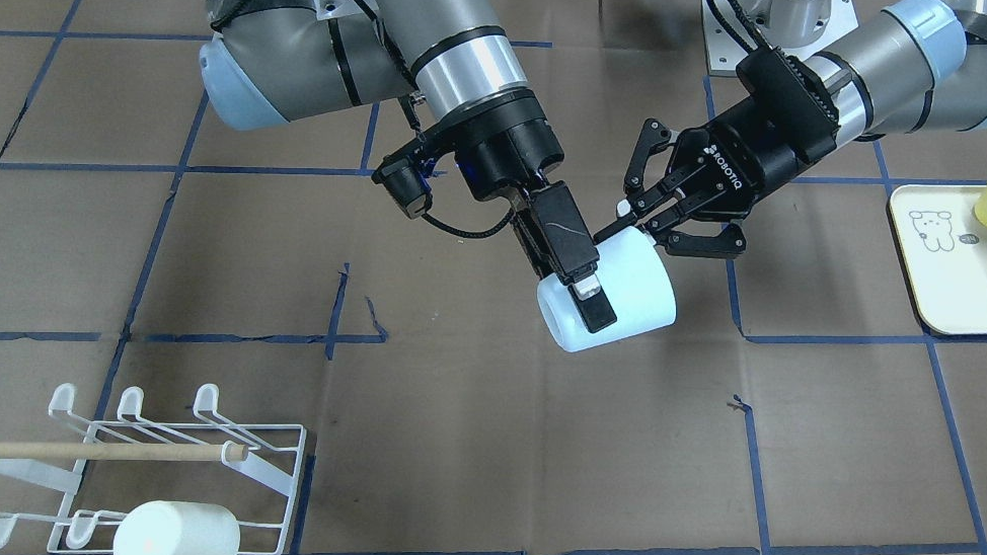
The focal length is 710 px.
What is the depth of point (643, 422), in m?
0.806
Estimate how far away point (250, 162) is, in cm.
95.5
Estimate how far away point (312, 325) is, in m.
0.848
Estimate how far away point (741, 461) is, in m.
0.795
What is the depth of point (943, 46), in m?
0.551
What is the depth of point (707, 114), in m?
1.041
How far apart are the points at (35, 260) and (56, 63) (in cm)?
33.9
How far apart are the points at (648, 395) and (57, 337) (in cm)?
69.6
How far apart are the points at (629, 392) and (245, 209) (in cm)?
55.2
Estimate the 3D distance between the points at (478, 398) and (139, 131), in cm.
62.6
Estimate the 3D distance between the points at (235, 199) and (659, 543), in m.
0.685
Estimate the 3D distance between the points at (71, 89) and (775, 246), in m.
1.012
